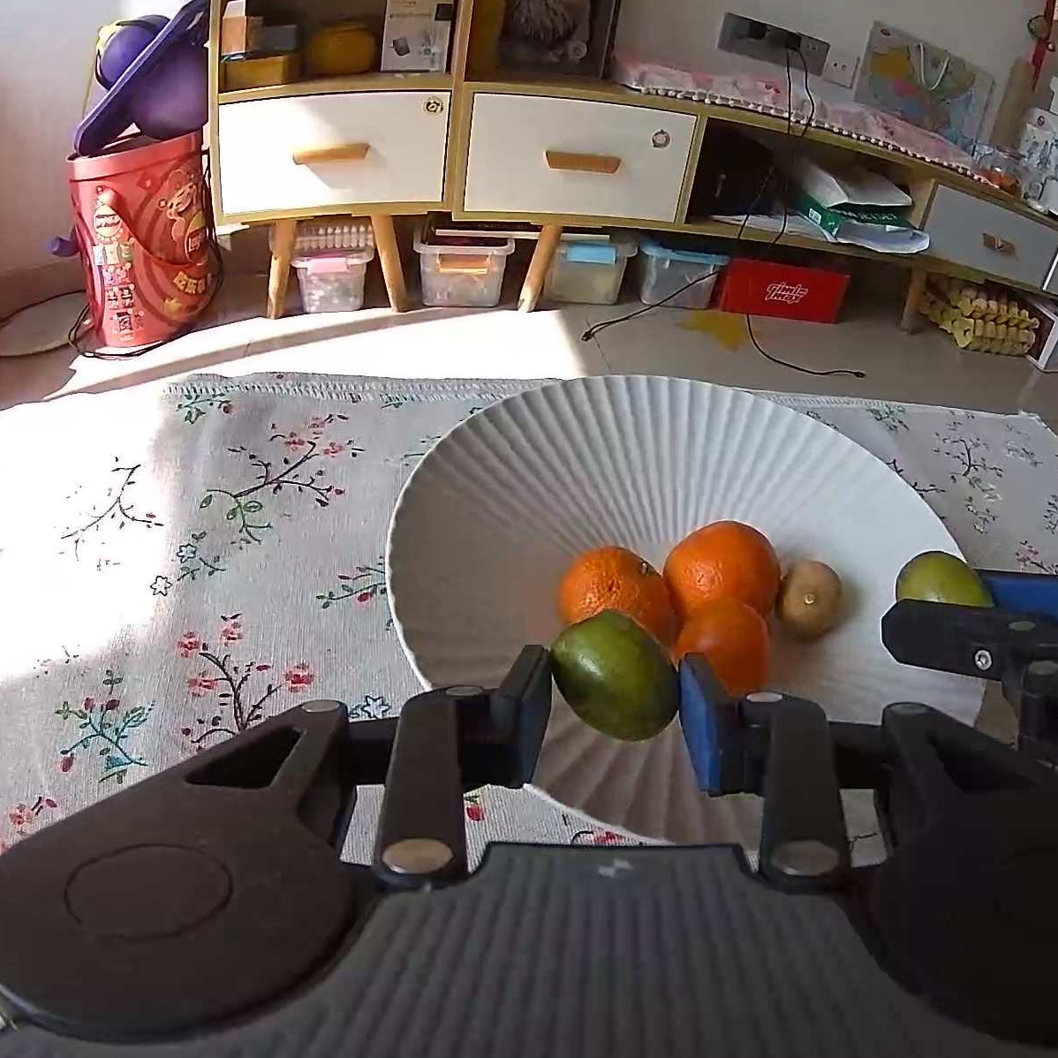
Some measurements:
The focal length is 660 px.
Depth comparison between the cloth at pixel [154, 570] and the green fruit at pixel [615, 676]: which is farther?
The cloth is deeper.
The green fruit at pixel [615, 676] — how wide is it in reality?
Something like 32 mm.
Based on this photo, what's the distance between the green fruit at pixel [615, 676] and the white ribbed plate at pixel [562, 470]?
~131 mm
